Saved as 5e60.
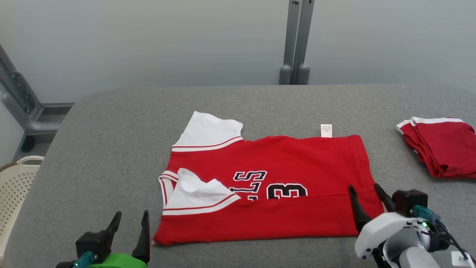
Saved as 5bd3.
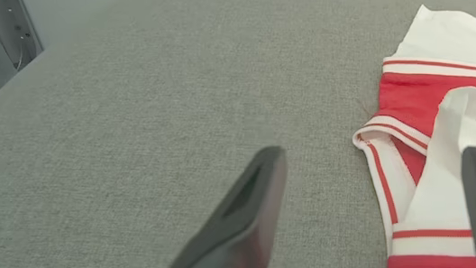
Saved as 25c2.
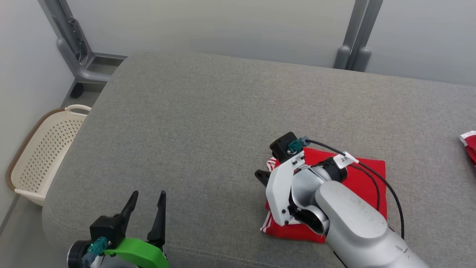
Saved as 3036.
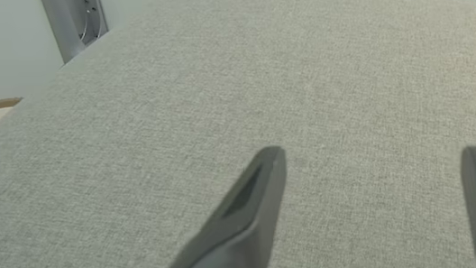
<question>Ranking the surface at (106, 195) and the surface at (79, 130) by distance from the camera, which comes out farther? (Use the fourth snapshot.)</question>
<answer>The surface at (79, 130).</answer>
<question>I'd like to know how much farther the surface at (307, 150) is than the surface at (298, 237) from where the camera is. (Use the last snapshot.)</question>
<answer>4.1 cm.</answer>
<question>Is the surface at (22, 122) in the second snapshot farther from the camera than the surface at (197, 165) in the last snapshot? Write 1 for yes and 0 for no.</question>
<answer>1</answer>
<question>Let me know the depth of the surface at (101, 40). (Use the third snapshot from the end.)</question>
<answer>43.3 cm.</answer>
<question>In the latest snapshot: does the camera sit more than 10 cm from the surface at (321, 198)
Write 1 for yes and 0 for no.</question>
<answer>1</answer>
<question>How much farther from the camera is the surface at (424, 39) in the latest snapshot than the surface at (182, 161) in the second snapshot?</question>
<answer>7.5 cm.</answer>
